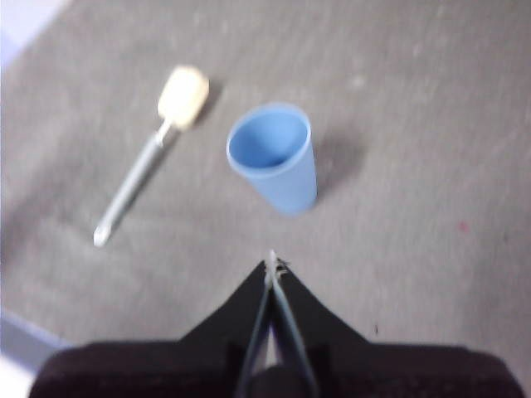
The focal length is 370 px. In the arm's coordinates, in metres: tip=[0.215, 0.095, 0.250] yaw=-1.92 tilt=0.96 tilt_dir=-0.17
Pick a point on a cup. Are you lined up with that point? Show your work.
Cup: at (275, 154)
Spot straight below the gripper: (335, 371)
Error right in the image ≈ -0.041 m
Error up in the image ≈ 0.206 m
Image right, in the arm's axes = (cos(yaw), sin(yaw)) = (cos(-1.92), sin(-1.92)) = (-0.342, -0.940)
Image up, in the arm's axes = (-sin(yaw), cos(yaw)) = (0.940, -0.342)
Move = error right × image right + error up × image up = -0.041 × (-0.342, -0.940) + 0.206 × (0.940, -0.342) = (0.208, -0.032) m
Goal = tip + move = (0.215, 0.095) + (0.208, -0.032) = (0.423, 0.063) m
Distance to move = √(0.208² + (-0.032)²) = 0.210 m
Lined up (within 0.02 m)? 0.210 ≥ 0.02, so no
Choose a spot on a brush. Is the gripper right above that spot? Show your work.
Brush: at (150, 157)
Spot straight below the gripper: (335, 371)
Error right in the image ≈ -0.231 m
Error up in the image ≈ 0.276 m
Image right, in the arm's axes = (cos(yaw), sin(yaw)) = (cos(-1.92), sin(-1.92)) = (-0.342, -0.940)
Image up, in the arm's axes = (-sin(yaw), cos(yaw)) = (0.940, -0.342)
Move = error right × image right + error up × image up = -0.231 × (-0.342, -0.940) + 0.276 × (0.940, -0.342) = (0.338, 0.123) m
Goal = tip + move = (0.215, 0.095) + (0.338, 0.123) = (0.553, 0.218) m
Distance to move = √(0.338² + 0.123²) = 0.360 m
Lined up (within 0.02 m)? 0.360 ≥ 0.02, so no
